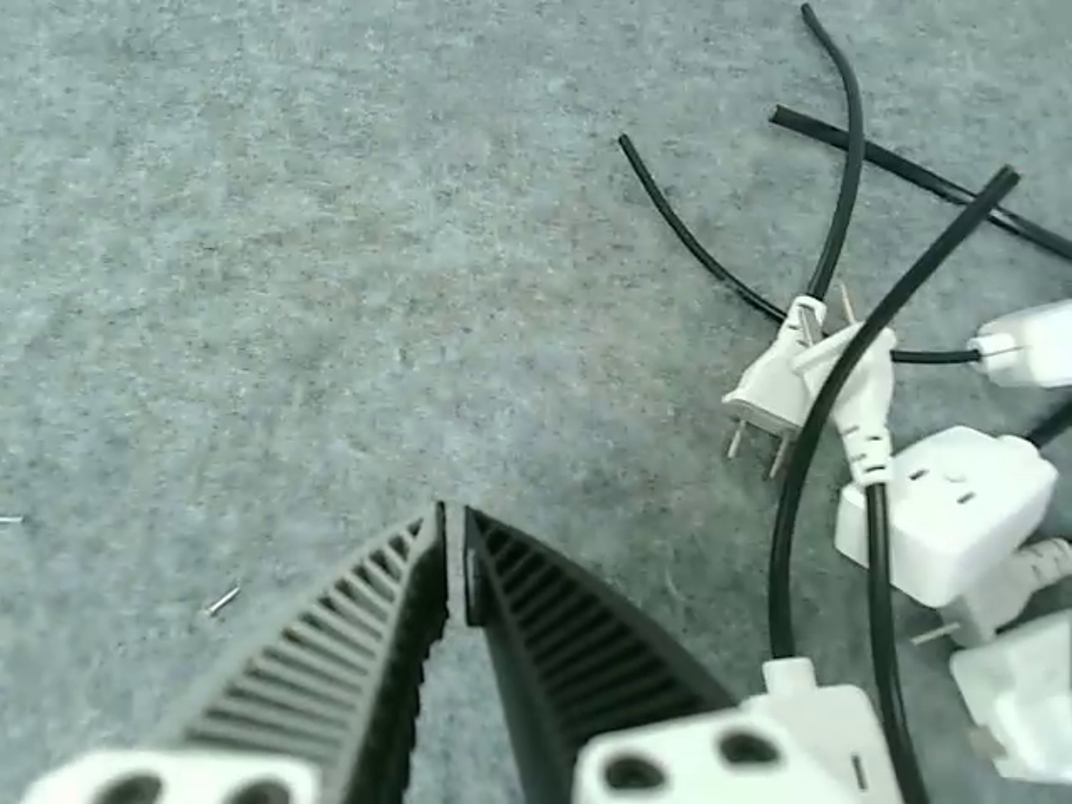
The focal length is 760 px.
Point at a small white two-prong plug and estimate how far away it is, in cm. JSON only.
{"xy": [767, 401], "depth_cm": 16.5}
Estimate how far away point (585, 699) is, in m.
0.084
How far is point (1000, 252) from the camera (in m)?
0.188
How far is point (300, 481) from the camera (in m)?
0.160
